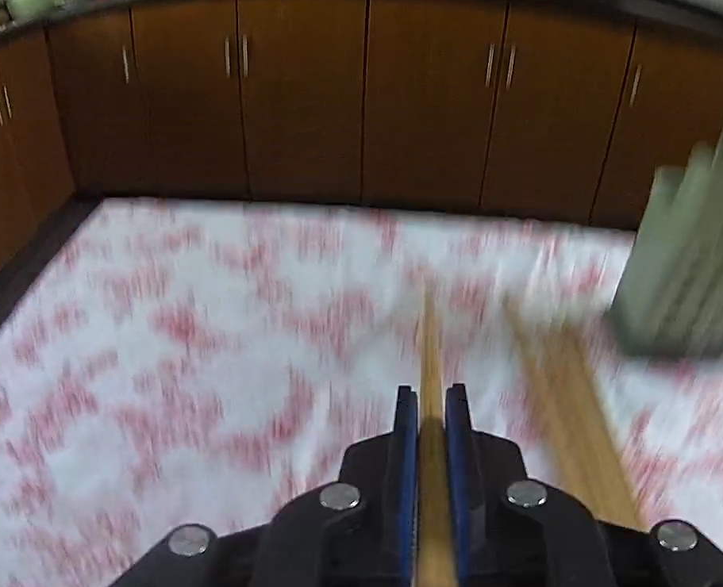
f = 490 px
Tell which is farther away: the surface at (422,49) or the surface at (105,166).
A: the surface at (422,49)
B: the surface at (105,166)
Answer:
B
Report the depth value at the surface at (87,127).
A: 0.78 m
B: 1.47 m
C: 0.42 m
Answer:
B
Relative to the camera, is the surface at (282,554) farther off than the surface at (670,475)?
A: Yes
B: No
Answer:
B
From this vantage point, how far off is the surface at (19,170)?
A: 3.18 m
B: 1.30 m
C: 2.04 m
Answer:
B
Using depth, how far is the surface at (19,170) from the surface at (422,49)?
A: 1.35 m
B: 0.76 m
Answer:
A
From the camera, how far is the surface at (576,33)?
A: 1.10 m
B: 0.68 m
Answer:
A
how far the surface at (105,166) from the surface at (87,127)
A: 0.32 m
B: 0.64 m
C: 1.27 m
D: 0.16 m
Answer:
D
